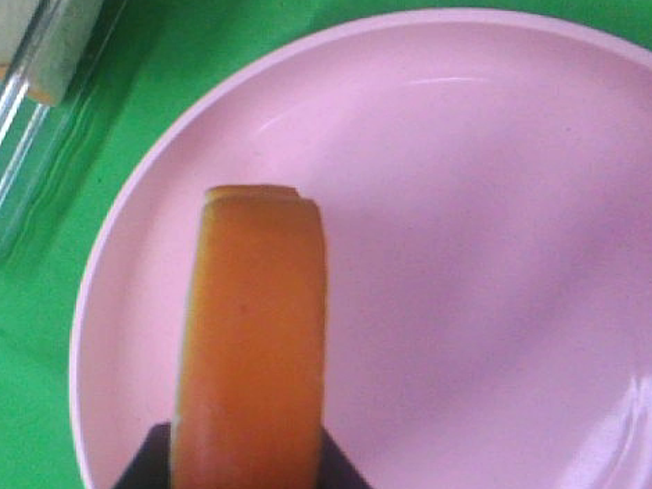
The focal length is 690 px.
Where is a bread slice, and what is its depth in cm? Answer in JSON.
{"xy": [247, 435], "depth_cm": 8.7}
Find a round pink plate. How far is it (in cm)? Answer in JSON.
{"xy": [482, 152], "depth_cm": 19.8}
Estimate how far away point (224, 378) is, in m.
0.088
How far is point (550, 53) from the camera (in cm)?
17.7
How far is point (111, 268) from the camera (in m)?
0.209
